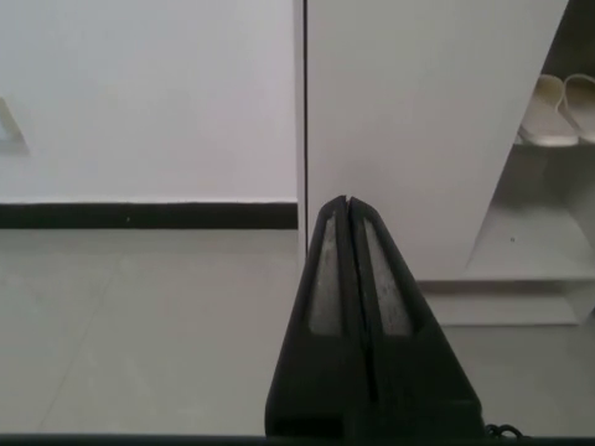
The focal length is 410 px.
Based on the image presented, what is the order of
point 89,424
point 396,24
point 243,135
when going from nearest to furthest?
point 396,24
point 89,424
point 243,135

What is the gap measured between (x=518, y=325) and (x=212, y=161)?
66.2cm

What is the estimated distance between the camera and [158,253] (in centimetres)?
87.1

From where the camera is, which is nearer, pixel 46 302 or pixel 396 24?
pixel 396 24

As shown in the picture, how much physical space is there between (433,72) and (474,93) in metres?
0.054

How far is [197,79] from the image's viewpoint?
0.712 meters

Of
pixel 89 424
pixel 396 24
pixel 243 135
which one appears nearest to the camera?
pixel 396 24

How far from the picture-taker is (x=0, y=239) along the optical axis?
0.914m

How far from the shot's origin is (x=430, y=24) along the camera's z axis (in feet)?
1.262

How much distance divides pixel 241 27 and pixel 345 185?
338mm

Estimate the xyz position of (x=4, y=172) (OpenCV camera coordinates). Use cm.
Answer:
(-59.5, -10.2, 84.7)

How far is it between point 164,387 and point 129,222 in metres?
0.391

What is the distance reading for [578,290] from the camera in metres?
0.704

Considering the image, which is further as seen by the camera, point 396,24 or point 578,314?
point 578,314

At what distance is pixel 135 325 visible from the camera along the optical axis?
0.752 m

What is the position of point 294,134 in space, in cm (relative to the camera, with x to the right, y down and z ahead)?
(-0.6, -16.7, 77.4)

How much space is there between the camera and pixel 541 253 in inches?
26.37

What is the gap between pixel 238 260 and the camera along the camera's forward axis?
2.793ft

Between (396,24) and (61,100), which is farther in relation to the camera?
(61,100)

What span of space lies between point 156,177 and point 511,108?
2.176ft

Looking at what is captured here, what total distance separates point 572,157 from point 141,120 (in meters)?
0.796

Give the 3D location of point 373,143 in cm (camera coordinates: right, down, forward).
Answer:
(8.8, -9.2, 46.8)

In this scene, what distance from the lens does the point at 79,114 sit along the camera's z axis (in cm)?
76.0
